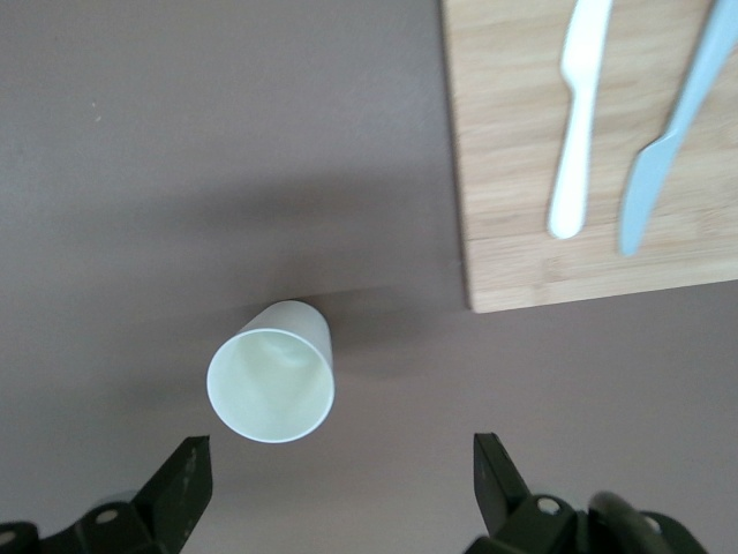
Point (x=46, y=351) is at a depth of 34.5 centimeters.
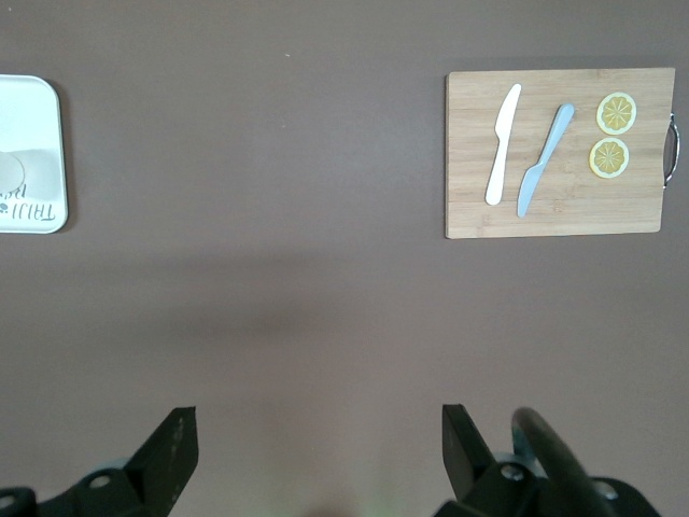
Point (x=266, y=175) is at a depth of 61.7 centimeters.
